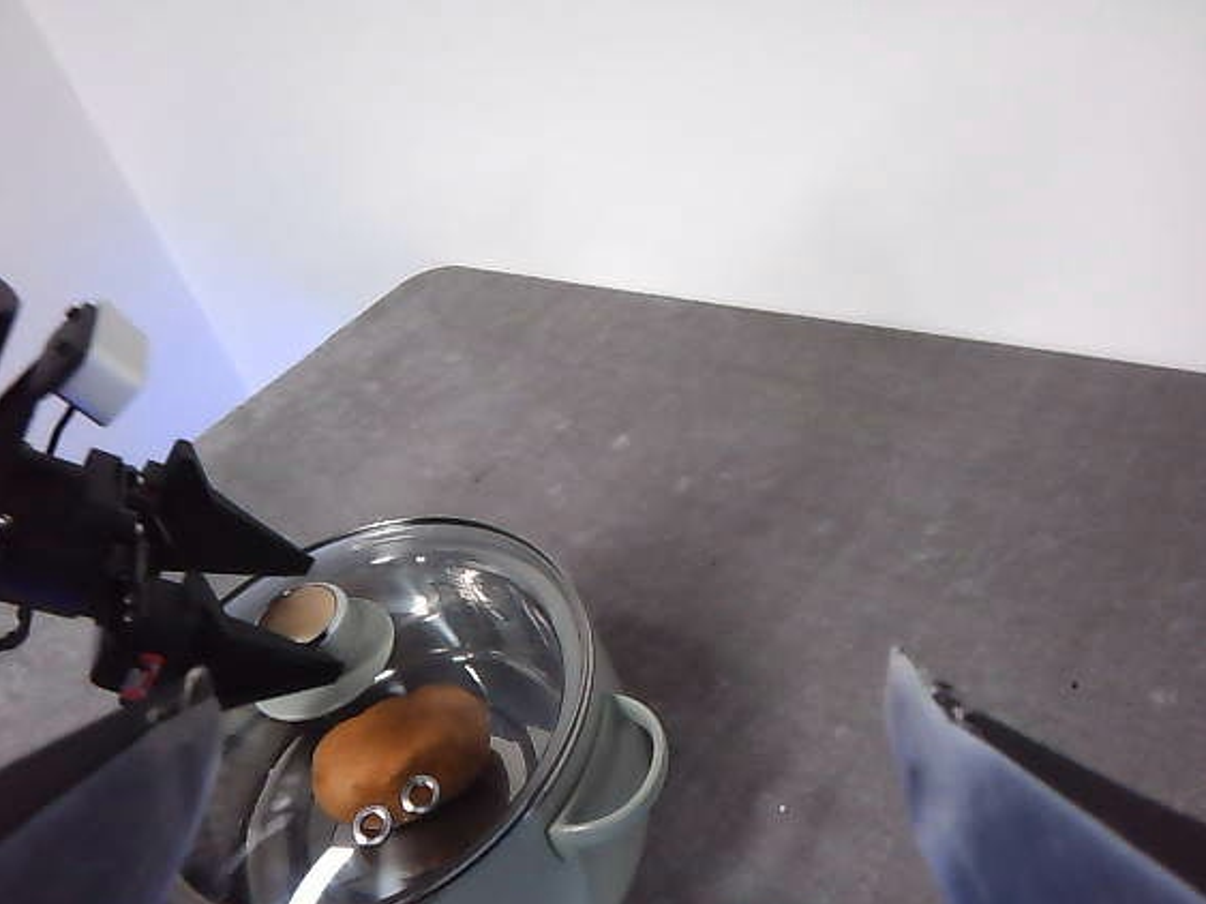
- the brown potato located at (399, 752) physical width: 6.1 cm
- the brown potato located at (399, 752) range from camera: 47.2 cm
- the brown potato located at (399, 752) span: 9.5 cm
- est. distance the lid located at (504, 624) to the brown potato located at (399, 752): 9.4 cm
